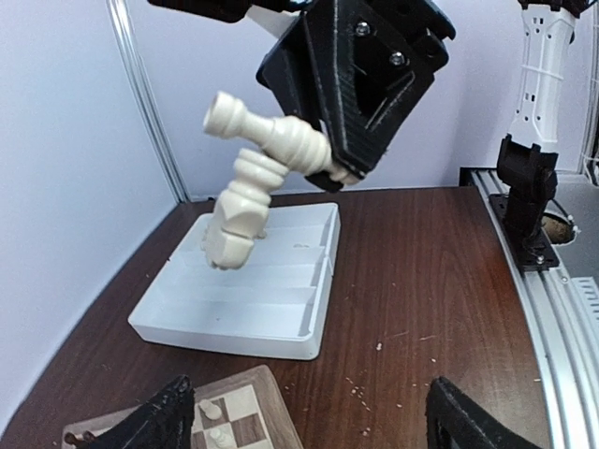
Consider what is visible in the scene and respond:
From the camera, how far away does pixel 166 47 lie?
0.59 meters

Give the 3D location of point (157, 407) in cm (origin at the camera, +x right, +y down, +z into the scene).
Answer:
(-4.1, 4.7, 7.0)

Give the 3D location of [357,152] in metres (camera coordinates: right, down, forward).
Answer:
(0.016, -0.027, 0.101)

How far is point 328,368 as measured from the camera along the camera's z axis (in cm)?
32.6

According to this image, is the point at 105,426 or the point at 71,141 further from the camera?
the point at 71,141

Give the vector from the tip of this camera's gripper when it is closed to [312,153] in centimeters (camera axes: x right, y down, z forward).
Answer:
(0.0, -7.8, 0.2)

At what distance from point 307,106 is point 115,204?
63.7 cm

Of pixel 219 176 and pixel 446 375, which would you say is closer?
pixel 446 375

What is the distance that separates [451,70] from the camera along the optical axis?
504 mm

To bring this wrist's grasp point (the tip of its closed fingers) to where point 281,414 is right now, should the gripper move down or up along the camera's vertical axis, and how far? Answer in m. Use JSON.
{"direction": "down", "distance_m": 0.119}

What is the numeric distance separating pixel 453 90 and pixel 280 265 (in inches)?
18.22

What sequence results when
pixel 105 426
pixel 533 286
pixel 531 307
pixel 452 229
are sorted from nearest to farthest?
1. pixel 105 426
2. pixel 531 307
3. pixel 533 286
4. pixel 452 229

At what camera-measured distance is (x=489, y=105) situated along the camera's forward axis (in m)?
0.52

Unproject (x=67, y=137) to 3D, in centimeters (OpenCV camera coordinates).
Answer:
(-47.3, -19.0, 47.5)

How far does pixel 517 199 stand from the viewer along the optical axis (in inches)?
15.47

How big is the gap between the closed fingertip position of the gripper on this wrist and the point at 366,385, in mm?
238

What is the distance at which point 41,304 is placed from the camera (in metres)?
0.41

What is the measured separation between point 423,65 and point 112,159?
678 mm

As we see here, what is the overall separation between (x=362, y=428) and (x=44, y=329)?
0.54m

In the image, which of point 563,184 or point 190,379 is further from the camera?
point 563,184

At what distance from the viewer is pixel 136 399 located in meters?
0.32

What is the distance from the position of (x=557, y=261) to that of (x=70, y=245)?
819 millimetres

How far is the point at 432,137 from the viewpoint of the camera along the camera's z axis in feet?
1.93

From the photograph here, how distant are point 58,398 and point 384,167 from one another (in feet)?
2.41

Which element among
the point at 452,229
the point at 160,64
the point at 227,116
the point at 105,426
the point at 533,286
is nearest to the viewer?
the point at 227,116

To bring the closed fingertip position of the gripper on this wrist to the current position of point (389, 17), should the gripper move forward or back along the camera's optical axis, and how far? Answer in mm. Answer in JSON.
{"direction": "forward", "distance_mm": 25}

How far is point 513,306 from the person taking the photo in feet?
1.08
